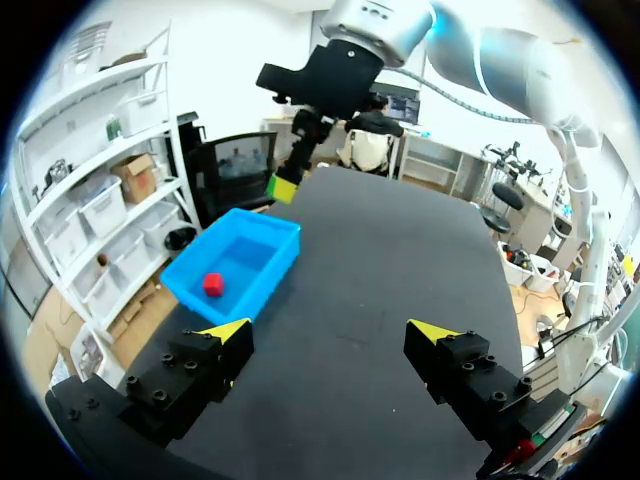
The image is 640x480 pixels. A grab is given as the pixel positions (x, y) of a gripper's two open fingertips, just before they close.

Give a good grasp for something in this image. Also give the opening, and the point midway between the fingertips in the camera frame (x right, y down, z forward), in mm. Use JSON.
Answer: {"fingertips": [[198, 285], [233, 295]], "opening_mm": 79, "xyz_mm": [-204, 82, 334]}

